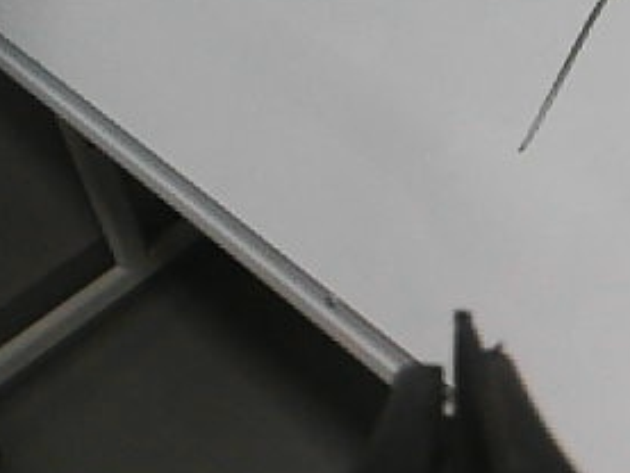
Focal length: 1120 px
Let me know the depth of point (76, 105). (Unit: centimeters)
62.2 centimeters

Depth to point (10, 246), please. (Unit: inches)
49.2 inches

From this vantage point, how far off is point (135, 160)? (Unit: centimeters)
58.9 centimeters

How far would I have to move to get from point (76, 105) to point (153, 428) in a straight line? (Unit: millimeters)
774 millimeters

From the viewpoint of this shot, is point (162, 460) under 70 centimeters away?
nope

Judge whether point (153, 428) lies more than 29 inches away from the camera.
yep

